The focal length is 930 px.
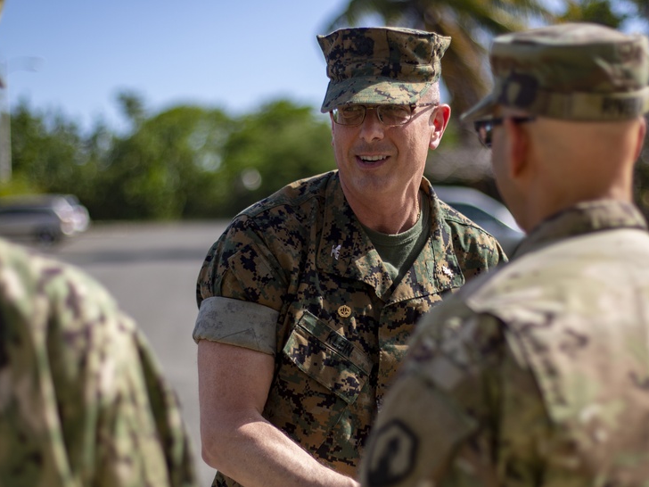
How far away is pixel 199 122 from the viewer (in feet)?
217

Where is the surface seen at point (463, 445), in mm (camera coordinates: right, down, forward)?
(224, 326, 1499)

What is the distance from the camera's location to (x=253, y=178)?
2088 inches

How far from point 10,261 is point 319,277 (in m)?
1.33

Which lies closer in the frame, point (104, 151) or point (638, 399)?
point (638, 399)

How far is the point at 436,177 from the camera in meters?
25.5

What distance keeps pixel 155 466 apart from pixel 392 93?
1.66 meters

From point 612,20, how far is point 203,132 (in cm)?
4731

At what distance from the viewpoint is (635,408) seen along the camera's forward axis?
1530 millimetres

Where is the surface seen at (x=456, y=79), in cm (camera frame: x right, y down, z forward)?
(254, -314, 1792)

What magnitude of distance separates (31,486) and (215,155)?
6147cm

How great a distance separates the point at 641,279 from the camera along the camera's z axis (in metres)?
1.60

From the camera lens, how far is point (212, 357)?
8.49 feet

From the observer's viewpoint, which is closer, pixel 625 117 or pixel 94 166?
pixel 625 117

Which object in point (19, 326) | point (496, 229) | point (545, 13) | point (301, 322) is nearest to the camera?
point (19, 326)

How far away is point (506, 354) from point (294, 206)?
141 cm

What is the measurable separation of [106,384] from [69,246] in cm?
2827

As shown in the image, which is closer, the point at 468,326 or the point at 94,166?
the point at 468,326

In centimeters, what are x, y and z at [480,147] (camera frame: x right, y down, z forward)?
(399, -246, 2394)

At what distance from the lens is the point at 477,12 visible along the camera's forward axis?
17963 millimetres

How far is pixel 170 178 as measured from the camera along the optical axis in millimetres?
53548

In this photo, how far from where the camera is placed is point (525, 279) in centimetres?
159

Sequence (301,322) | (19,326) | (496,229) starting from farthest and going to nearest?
1. (496,229)
2. (301,322)
3. (19,326)
